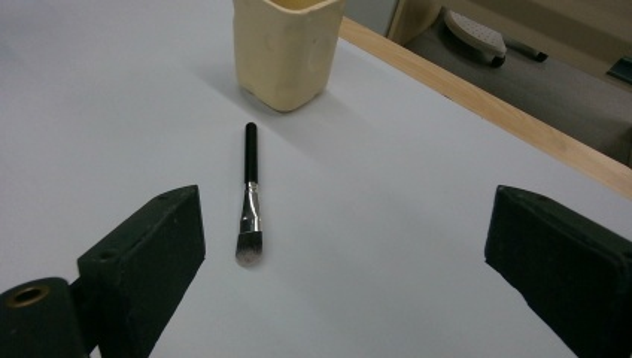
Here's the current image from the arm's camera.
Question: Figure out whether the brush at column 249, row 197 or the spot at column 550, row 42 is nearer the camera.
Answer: The brush at column 249, row 197

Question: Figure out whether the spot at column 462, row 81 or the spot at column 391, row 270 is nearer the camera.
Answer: The spot at column 391, row 270

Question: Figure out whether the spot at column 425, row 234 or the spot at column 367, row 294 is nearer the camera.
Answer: The spot at column 367, row 294

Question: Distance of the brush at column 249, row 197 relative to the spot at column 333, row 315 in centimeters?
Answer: 11.0cm

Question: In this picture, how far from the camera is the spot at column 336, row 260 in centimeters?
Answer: 24.7cm

